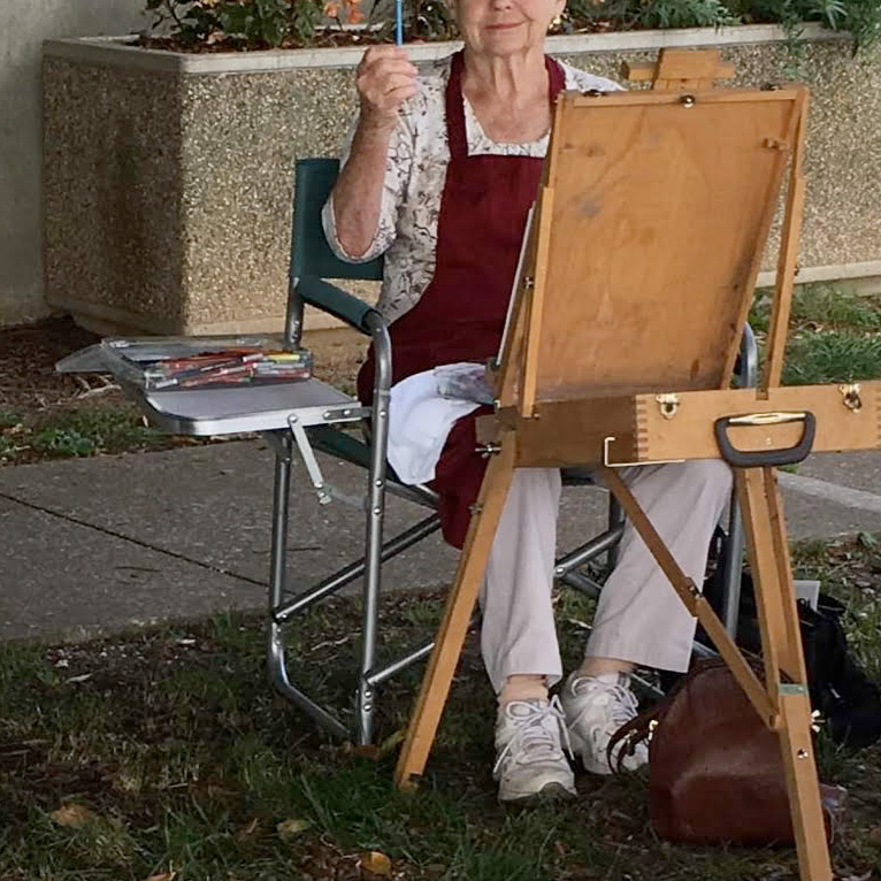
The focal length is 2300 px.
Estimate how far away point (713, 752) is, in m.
3.410
